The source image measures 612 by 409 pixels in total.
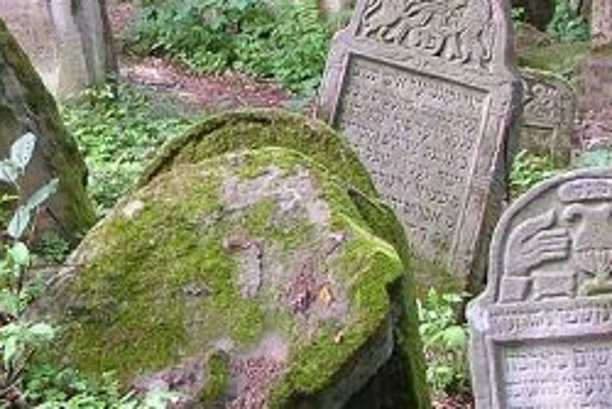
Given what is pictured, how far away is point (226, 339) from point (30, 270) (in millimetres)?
1497

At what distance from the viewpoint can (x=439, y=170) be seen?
6812 millimetres

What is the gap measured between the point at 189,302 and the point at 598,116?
22.5 ft

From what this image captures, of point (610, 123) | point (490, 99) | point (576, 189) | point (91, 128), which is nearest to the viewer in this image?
point (576, 189)

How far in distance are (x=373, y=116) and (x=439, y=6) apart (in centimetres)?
64

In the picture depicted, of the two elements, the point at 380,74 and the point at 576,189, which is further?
the point at 380,74

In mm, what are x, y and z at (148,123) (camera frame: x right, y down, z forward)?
(-971, -496, 8864)

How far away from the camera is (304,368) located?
4191 mm

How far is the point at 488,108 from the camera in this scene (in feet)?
21.7

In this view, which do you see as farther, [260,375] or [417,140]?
[417,140]

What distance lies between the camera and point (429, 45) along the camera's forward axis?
6.75m

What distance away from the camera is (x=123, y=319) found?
178 inches

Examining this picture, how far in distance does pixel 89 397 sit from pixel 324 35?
7.68m

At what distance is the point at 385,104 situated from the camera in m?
6.96

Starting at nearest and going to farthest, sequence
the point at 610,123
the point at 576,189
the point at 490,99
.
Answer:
the point at 576,189
the point at 490,99
the point at 610,123

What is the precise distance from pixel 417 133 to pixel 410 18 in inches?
21.3

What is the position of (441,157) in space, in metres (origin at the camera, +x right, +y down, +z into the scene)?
(0.63, -0.22, 6.80)

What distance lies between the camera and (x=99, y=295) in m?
4.61

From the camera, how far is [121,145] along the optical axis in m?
8.38

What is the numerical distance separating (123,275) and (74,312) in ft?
0.64

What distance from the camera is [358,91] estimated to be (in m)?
7.02

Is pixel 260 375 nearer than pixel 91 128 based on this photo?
Yes

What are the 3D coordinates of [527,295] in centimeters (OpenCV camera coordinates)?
(63, 25, 424)
